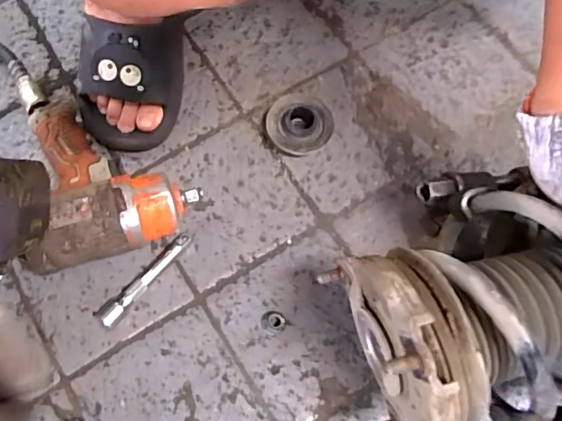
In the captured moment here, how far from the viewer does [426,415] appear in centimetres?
37.5

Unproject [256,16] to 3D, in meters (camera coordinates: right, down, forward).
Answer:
(-0.033, -0.239, 0.643)

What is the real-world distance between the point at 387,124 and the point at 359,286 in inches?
9.49

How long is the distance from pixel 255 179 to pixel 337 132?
0.350 ft

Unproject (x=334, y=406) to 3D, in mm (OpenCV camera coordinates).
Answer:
(47, 184, 506)

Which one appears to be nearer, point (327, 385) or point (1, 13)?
point (327, 385)

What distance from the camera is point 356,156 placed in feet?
1.94

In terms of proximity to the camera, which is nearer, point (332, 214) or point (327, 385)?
point (327, 385)

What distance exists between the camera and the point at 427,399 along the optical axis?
0.36 metres

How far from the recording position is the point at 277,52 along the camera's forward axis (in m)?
0.63

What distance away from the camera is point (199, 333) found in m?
0.51

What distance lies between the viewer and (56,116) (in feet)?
1.73

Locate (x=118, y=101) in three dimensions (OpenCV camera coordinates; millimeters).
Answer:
(-179, -120, 552)

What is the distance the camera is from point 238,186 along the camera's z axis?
0.56 metres

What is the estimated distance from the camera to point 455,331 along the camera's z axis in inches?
14.52

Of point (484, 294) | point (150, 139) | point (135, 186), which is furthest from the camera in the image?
point (150, 139)

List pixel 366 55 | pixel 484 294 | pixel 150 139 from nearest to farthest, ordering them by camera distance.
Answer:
pixel 484 294 < pixel 150 139 < pixel 366 55

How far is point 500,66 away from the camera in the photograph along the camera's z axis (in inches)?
25.79

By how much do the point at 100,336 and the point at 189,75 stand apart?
0.31 meters

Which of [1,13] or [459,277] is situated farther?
[1,13]

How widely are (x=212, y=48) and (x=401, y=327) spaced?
406 mm

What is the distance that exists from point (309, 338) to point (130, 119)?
29.8cm

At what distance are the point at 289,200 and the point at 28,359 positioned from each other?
316mm
